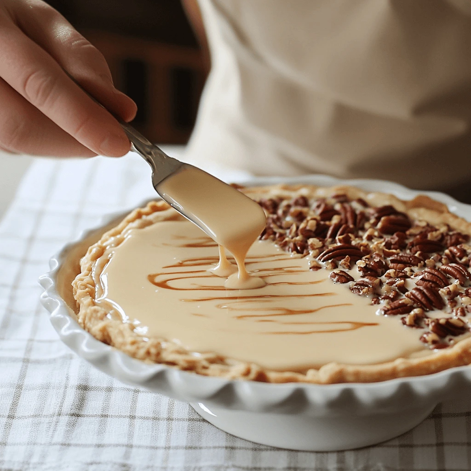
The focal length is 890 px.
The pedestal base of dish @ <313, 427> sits 0.43m from the camera.
